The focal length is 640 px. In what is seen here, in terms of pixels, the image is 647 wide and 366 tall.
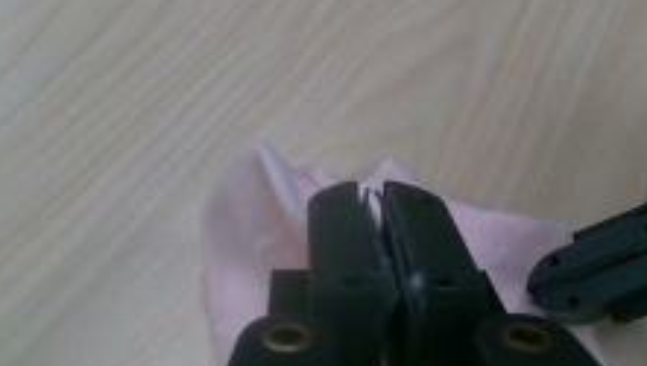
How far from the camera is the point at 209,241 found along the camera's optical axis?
0.193 metres

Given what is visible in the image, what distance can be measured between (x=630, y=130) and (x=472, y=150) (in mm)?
69

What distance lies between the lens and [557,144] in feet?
0.785

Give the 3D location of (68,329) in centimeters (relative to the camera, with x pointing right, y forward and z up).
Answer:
(-7.2, 17.7, -4.2)

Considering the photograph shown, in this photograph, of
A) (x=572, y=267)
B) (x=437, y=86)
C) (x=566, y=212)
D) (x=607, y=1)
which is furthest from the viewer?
(x=607, y=1)

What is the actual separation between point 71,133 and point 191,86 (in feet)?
0.146

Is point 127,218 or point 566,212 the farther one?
point 566,212

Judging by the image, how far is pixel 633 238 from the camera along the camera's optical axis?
17.4cm

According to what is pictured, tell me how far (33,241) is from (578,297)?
0.522 ft

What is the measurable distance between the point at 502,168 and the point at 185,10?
0.133 m

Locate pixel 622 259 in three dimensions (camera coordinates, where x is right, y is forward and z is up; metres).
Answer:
(0.082, 0.175, -0.021)

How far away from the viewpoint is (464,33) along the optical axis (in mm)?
263

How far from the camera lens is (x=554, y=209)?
22.3 cm

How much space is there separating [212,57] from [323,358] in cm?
18.3

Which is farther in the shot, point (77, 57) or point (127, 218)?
point (77, 57)

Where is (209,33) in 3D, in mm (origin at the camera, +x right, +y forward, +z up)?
(-43, 241, 57)

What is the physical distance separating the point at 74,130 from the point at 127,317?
0.225 feet

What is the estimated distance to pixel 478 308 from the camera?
0.253 feet

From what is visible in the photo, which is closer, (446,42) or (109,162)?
(109,162)

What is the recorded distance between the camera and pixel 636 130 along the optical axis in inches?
9.86

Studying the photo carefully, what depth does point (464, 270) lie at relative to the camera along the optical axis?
81 mm

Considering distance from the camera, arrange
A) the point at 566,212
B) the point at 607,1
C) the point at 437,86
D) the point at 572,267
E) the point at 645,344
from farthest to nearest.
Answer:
the point at 607,1
the point at 437,86
the point at 566,212
the point at 645,344
the point at 572,267

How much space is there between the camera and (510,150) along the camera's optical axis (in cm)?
23.4
